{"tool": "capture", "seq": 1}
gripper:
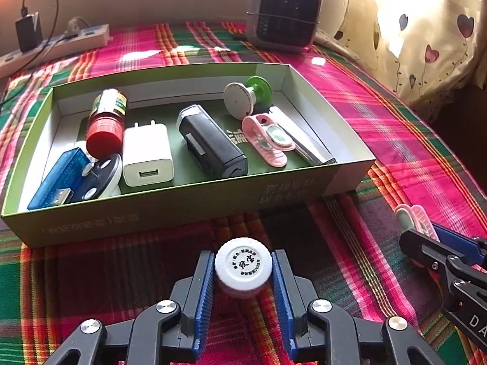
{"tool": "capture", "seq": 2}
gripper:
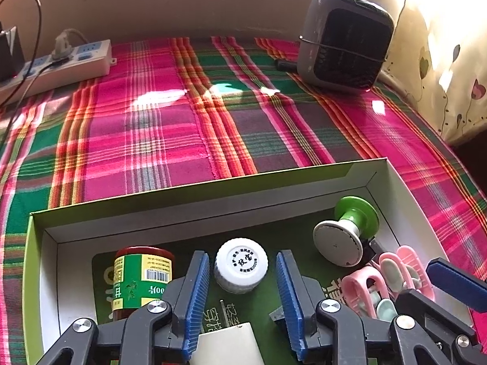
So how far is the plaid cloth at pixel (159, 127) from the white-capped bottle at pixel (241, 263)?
Approximately 0.141m
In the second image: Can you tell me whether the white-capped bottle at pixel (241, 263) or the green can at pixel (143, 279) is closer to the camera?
The green can
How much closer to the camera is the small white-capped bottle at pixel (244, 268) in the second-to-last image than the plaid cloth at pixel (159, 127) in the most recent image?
0.094m
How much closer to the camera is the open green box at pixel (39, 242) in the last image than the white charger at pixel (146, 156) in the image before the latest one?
0.043m
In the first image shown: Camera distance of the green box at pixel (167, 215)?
Approximately 0.134m
